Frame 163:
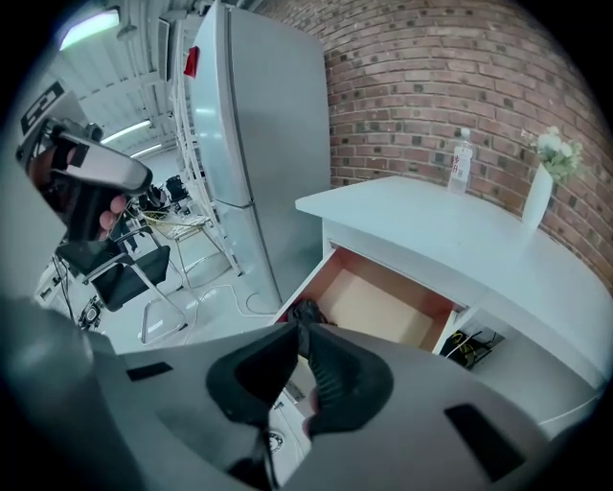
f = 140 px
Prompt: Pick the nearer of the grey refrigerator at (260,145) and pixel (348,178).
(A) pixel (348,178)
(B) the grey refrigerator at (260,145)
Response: (B) the grey refrigerator at (260,145)

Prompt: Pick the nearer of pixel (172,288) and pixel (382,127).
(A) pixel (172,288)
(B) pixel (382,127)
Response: (B) pixel (382,127)

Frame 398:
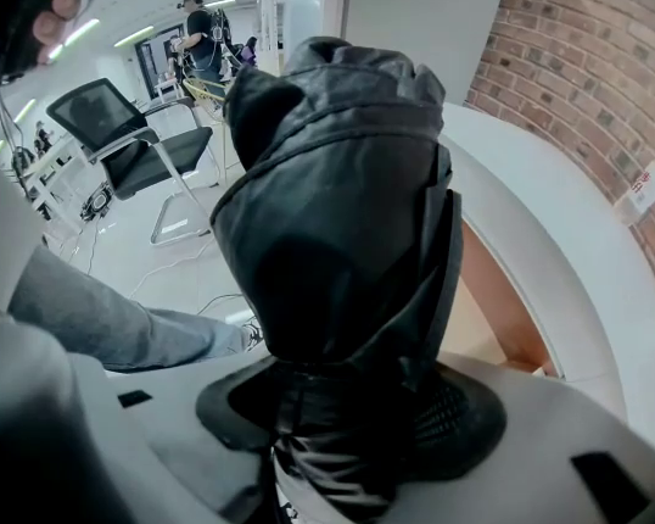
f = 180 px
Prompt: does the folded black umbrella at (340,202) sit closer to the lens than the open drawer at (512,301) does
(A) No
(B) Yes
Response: (B) Yes

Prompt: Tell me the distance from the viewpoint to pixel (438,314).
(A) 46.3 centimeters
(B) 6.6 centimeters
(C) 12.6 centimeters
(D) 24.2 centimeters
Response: (B) 6.6 centimeters

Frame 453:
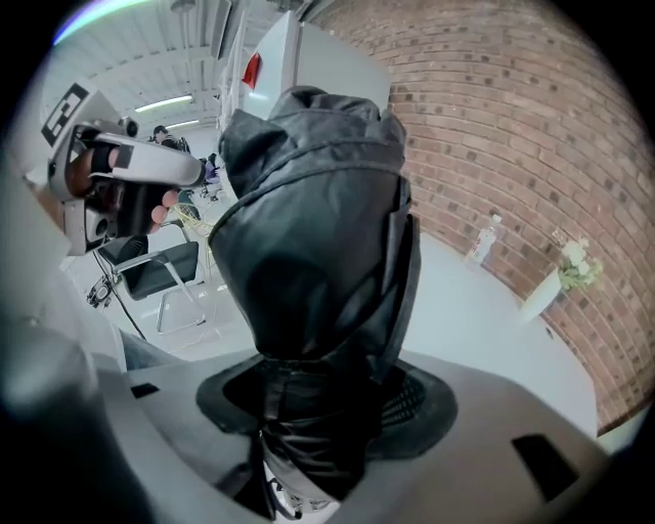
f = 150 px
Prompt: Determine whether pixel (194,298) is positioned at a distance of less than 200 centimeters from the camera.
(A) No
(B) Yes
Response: (B) Yes

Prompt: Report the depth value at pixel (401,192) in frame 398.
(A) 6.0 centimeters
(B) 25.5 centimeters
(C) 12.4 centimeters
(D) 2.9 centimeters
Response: (A) 6.0 centimeters

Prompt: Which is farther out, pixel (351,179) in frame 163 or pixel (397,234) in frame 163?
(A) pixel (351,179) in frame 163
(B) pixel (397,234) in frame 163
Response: (A) pixel (351,179) in frame 163

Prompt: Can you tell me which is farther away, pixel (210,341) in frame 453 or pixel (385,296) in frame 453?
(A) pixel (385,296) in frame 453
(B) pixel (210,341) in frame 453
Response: (B) pixel (210,341) in frame 453

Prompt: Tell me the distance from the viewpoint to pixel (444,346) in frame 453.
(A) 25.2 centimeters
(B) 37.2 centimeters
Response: (A) 25.2 centimeters

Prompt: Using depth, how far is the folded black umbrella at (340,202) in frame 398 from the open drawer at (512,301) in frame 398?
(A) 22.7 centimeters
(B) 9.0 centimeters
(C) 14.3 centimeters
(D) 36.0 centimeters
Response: (A) 22.7 centimeters

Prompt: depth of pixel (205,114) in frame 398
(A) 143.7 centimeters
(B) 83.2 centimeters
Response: (B) 83.2 centimeters

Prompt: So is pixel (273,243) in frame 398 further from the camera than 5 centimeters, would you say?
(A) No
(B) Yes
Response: (B) Yes

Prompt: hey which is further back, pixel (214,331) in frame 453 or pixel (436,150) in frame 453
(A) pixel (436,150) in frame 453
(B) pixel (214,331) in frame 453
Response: (B) pixel (214,331) in frame 453

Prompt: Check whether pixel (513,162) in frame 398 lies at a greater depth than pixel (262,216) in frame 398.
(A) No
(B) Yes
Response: (B) Yes

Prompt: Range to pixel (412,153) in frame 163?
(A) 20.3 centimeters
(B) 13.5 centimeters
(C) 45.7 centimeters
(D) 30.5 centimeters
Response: (C) 45.7 centimeters

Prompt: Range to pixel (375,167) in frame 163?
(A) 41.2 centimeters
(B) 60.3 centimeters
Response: (B) 60.3 centimeters

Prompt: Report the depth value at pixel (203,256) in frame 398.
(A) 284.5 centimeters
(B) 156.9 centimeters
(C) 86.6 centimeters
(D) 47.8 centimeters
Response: (C) 86.6 centimeters

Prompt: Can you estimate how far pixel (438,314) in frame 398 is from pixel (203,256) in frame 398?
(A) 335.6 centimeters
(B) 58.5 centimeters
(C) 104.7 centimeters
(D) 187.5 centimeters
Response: (C) 104.7 centimeters

